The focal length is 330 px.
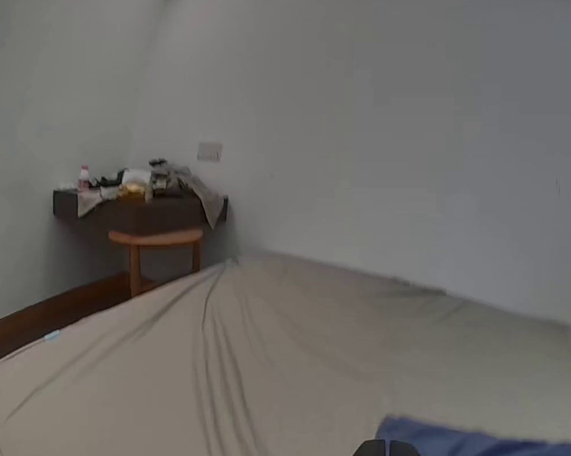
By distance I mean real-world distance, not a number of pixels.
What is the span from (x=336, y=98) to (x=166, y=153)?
3.732 ft

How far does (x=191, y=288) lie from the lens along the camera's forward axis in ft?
3.701

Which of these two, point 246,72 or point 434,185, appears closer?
point 434,185

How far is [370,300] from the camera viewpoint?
117.8 cm

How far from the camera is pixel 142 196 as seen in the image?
4.683ft

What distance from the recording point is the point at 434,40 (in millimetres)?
1303

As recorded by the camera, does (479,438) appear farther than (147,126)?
No

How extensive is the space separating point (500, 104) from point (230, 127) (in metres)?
1.374

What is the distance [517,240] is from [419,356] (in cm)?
83.7

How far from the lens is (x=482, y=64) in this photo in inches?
47.69

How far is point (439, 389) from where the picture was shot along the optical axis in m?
0.626

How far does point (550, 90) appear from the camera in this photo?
106.9cm

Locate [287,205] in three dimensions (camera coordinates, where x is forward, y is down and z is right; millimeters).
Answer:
(1690, -115, 8)

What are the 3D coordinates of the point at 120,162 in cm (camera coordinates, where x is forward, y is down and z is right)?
(219.6, -49.9, -119.1)

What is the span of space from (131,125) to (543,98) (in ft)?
8.032

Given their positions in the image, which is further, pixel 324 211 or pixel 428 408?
pixel 324 211

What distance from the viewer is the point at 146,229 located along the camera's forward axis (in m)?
1.378

